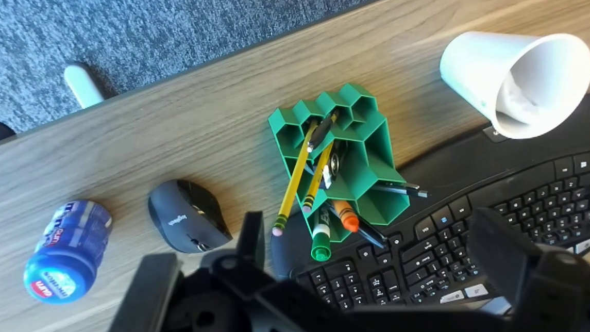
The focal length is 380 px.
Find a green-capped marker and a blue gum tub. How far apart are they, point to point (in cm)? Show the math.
Green-capped marker: pixel (321, 241), depth ≈ 35.1 cm
Blue gum tub: pixel (68, 246), depth ≈ 33.4 cm
Difference in the image plane ≈ 22.5 cm
Depth difference = 35.1 - 33.4 = 1.7 cm
Total distance = √(difference in the image plane² + depth difference²) = √(22.5² + 1.7²) = 22.6 cm
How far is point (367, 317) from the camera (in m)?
0.095
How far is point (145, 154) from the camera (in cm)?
39.0
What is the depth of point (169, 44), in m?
1.032
